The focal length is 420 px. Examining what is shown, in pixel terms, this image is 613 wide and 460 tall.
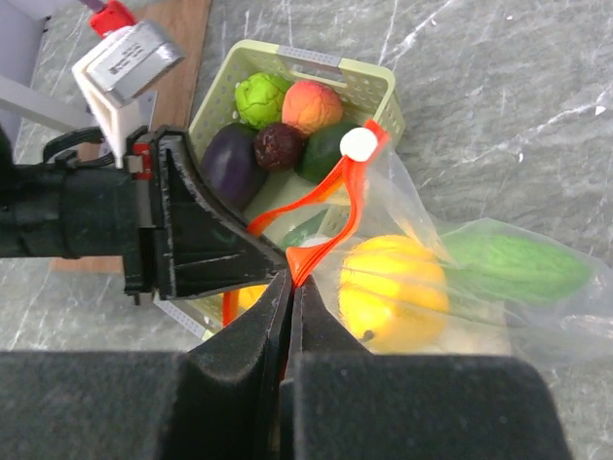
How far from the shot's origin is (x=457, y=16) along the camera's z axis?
17.70 inches

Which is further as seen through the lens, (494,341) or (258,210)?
(258,210)

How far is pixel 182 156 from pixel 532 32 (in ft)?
1.219

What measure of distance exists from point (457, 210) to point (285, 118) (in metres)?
0.201

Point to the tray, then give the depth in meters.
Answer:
(319, 59), 0.411 meters

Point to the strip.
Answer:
(356,198)

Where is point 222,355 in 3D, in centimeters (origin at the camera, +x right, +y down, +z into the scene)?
(-1.5, 2.3, 7.7)

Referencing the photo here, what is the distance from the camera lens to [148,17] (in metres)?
0.684

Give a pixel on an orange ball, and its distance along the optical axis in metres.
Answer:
(311, 105), 0.434 metres

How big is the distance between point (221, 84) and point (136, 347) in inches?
13.50

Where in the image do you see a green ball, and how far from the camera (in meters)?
(260, 97), 0.461 meters

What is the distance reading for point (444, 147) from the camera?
42.1cm

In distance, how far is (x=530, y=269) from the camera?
1.112 ft

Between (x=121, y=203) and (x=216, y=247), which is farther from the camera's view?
(x=216, y=247)

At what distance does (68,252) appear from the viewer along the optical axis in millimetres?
247

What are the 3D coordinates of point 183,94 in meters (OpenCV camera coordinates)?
(-0.175, -0.193, 0.599)

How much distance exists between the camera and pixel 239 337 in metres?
0.087

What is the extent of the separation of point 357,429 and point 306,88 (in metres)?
0.439

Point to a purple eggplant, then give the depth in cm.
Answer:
[231, 160], 45.3 cm

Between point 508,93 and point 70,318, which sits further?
point 70,318

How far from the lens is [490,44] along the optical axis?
1.396ft

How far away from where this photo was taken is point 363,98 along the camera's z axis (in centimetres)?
43.0
